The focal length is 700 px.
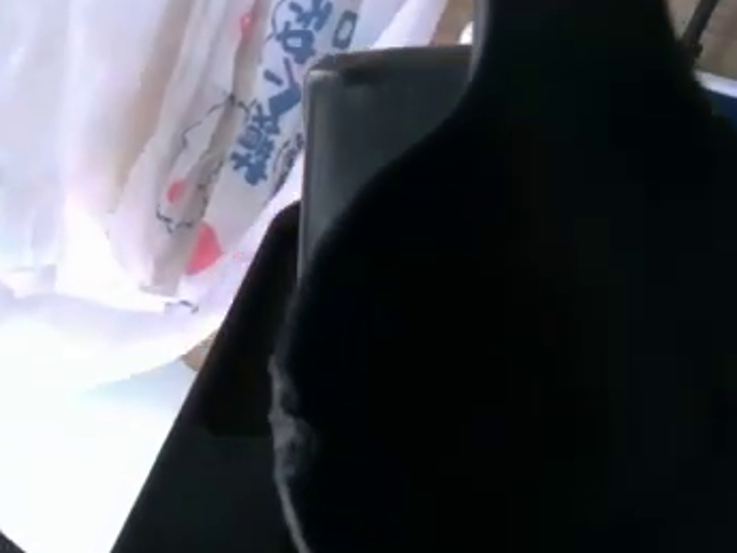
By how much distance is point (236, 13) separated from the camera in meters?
0.318

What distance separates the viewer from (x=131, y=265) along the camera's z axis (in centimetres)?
34.6

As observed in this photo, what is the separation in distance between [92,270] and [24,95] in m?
0.086

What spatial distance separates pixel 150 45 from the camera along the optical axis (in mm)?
335

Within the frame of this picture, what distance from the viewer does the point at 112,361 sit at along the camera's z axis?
0.283 m

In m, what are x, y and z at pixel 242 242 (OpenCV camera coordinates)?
(-0.057, -0.016, 0.317)

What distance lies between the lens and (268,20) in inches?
12.11

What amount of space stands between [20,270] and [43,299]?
0.061ft

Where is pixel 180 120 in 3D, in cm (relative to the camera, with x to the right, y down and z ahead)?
(-9.1, -7.6, 34.0)

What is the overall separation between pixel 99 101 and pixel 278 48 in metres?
0.097

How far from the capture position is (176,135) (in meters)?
0.341

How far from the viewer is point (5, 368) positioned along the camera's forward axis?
27.7cm

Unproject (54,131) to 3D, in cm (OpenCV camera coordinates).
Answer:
(-14.7, -6.9, 32.7)

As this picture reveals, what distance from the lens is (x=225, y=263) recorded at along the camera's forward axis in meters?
0.313

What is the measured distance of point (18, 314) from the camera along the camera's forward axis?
296mm
